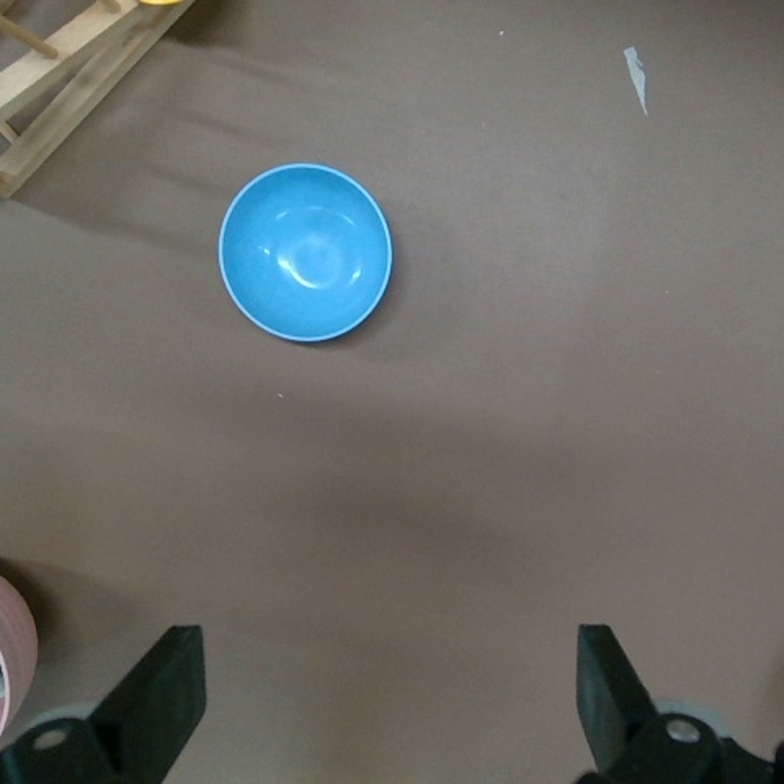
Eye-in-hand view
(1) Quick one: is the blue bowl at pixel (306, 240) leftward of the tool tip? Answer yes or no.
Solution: yes
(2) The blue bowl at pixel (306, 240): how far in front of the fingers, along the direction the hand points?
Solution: 371 mm
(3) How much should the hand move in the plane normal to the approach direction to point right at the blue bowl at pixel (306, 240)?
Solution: left 95 mm, up 161 mm
